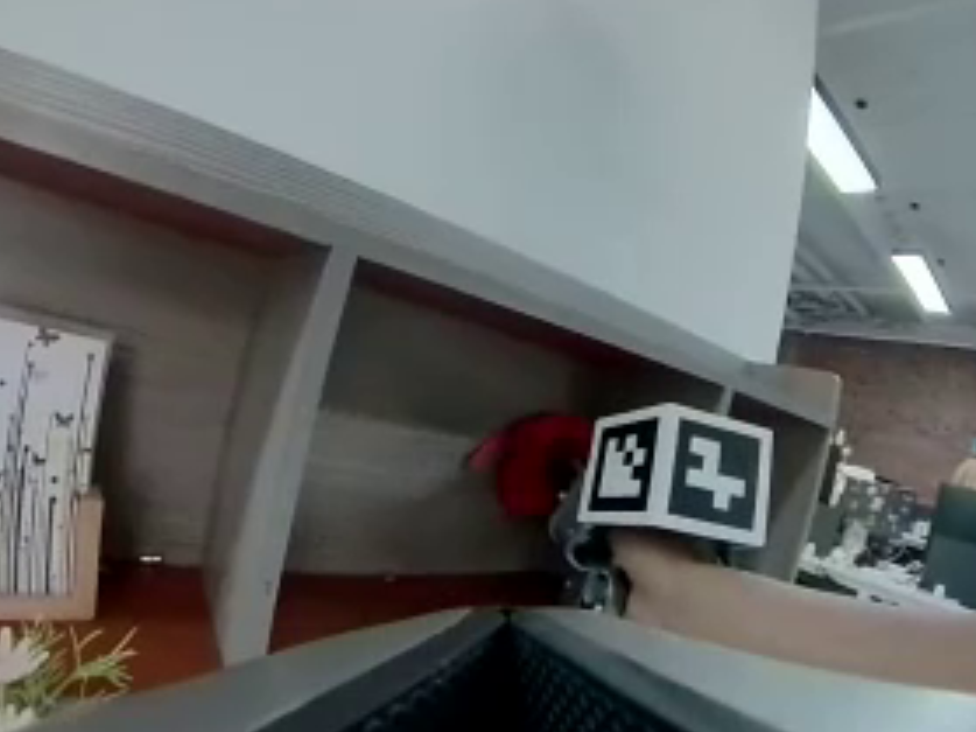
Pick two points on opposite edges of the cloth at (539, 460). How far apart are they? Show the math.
Physical span ≈ 9.6 cm
Edge pixels: (495, 491), (590, 425)
Apparent span = √((590 - 495)² + (491 - 425)²) = 116 px
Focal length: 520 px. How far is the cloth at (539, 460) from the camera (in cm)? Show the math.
Distance = focal length × physical span / apparent span = 520 × 9.6 / 116 = 43.0 cm
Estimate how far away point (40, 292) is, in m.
0.227
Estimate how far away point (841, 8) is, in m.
1.777
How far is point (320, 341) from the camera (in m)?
0.210
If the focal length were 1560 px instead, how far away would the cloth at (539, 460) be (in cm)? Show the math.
Distance = focal length × physical span / apparent span = 1560 × 9.6 / 116 = 129.1 cm
